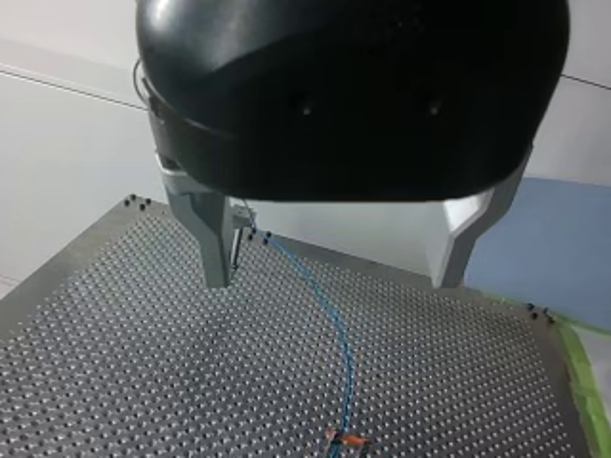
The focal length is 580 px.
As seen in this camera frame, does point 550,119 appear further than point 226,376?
Yes

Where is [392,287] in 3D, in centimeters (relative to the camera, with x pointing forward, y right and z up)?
(102.2, 15.3, -10.3)

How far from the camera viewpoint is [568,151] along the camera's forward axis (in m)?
1.535

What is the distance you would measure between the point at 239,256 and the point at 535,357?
50.6 centimetres

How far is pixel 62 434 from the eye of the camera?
1.924ft

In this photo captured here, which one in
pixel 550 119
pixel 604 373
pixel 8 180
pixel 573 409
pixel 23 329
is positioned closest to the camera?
pixel 23 329

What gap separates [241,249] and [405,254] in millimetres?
615

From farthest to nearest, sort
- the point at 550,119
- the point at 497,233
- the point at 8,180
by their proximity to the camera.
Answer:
the point at 8,180, the point at 550,119, the point at 497,233

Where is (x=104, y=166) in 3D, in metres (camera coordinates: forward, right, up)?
(1.615, -0.564, 0.174)

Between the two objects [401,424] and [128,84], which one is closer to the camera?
[401,424]

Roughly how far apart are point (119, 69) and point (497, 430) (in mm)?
1422

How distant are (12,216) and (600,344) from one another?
62.60 inches

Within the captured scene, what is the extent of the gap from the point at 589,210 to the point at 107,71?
1.326 meters

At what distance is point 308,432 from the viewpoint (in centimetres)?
66.9

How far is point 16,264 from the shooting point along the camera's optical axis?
1812 mm

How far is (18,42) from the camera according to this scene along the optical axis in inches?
67.32

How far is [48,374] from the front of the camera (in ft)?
2.145

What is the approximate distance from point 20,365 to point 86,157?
41.54 inches

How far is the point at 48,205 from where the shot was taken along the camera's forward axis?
170.0cm

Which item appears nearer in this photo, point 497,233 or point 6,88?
point 497,233

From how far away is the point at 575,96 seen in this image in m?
1.478

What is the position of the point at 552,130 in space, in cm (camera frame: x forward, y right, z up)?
(152.0, 63.2, 25.1)

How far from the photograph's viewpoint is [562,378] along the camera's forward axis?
0.888 m
